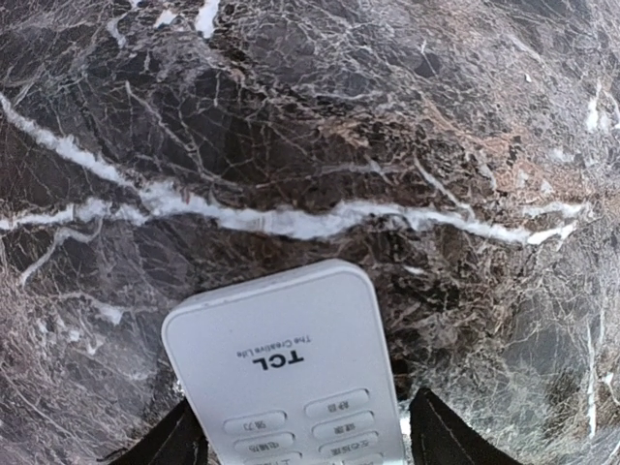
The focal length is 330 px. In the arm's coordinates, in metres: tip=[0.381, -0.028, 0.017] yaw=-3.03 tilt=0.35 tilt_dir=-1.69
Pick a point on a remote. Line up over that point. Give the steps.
Remote: at (278, 356)
Where the gripper would land: (309, 410)
Offset right in the image ≈ -0.008 m
Offset up in the image ≈ 0.025 m
Image right, in the arm's axes = (cos(yaw), sin(yaw)) = (cos(-3.03), sin(-3.03)) = (-0.994, -0.111)
Image up, in the arm's axes = (-sin(yaw), cos(yaw)) = (0.111, -0.994)
Move = offset right * image right + offset up * image up = -0.008 * (-0.994, -0.111) + 0.025 * (0.111, -0.994) = (0.011, -0.024) m
Target = tip + move = (0.381, -0.028) + (0.011, -0.024) = (0.392, -0.052) m
Length of the move = sqrt(0.011^2 + (-0.024)^2) = 0.026 m
Lined up before moving (within 0.02 m)? 0.026 >= 0.02, so no
